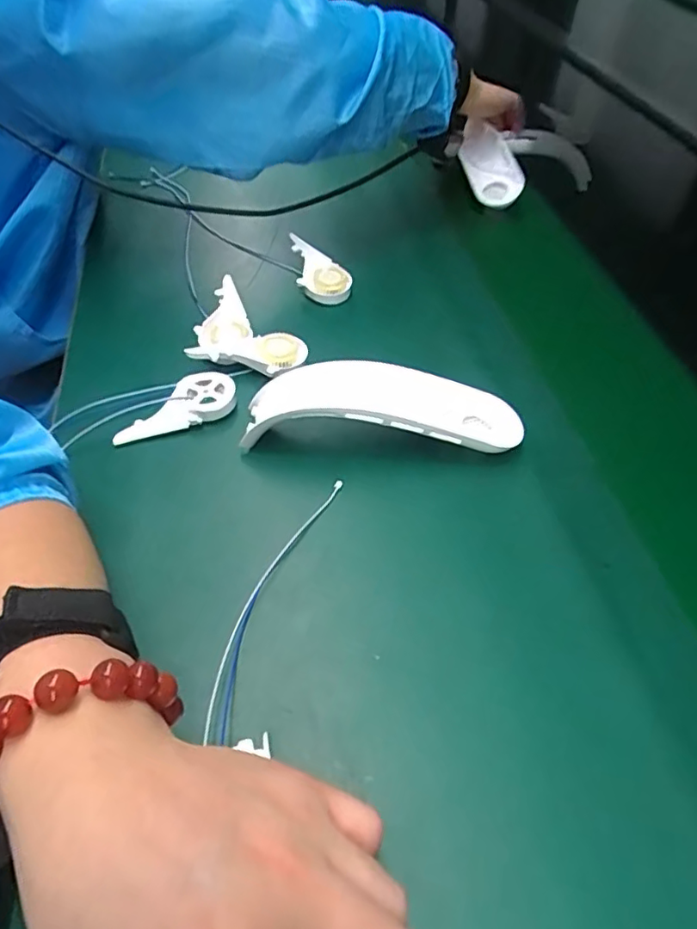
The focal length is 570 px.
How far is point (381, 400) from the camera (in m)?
0.376
